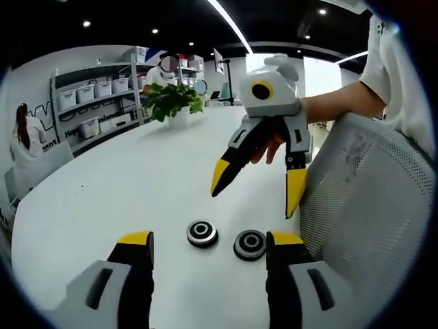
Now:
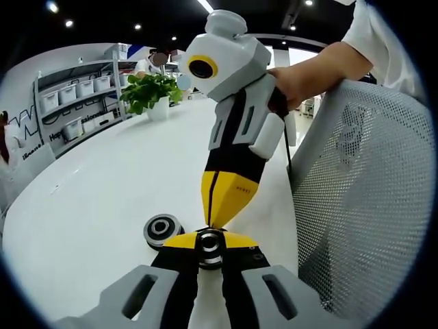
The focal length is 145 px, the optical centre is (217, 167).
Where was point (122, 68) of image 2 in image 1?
[140, 71]
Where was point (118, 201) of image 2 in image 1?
[154, 206]
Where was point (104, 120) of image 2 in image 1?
[121, 121]
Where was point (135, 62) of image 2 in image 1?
[152, 66]
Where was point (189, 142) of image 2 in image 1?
[213, 155]
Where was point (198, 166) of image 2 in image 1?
hidden
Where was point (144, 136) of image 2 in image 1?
[168, 145]
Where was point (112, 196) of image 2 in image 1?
[147, 201]
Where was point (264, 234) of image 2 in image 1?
hidden
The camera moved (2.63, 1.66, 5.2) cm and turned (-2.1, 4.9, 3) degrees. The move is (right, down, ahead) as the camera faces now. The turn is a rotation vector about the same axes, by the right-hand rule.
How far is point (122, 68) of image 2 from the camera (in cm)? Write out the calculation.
Same point in image 1: (140, 71)
Lens distortion: too large to triangulate
Depth: about 201.1 cm
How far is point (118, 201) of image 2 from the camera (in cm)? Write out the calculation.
Same point in image 1: (154, 206)
Lens distortion: too large to triangulate
Depth: about 19.9 cm
